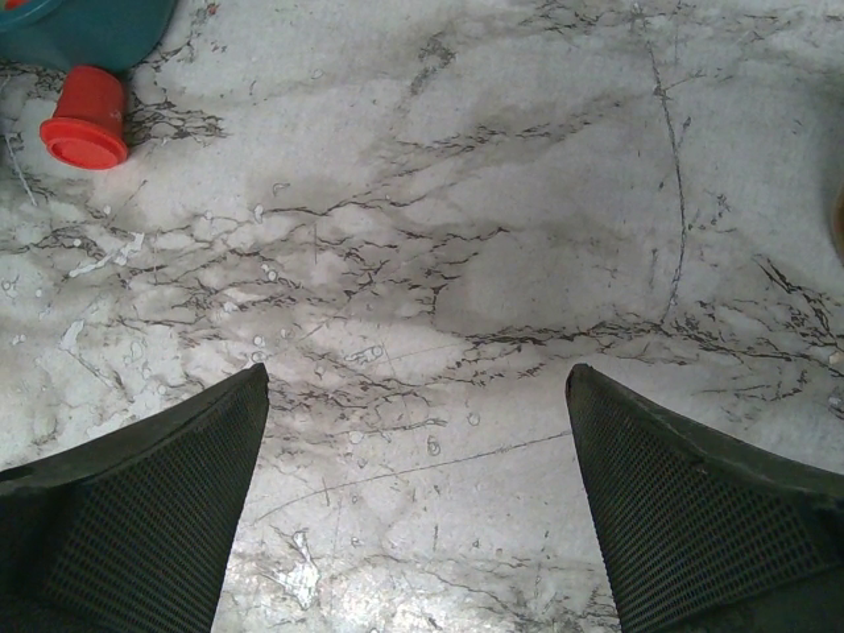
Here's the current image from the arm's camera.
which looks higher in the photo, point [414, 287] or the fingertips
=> point [414, 287]
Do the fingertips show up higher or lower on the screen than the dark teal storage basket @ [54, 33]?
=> lower
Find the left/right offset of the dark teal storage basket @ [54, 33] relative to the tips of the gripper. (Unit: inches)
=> left: 6.2
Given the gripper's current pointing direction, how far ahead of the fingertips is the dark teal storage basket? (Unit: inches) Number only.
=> 6.3
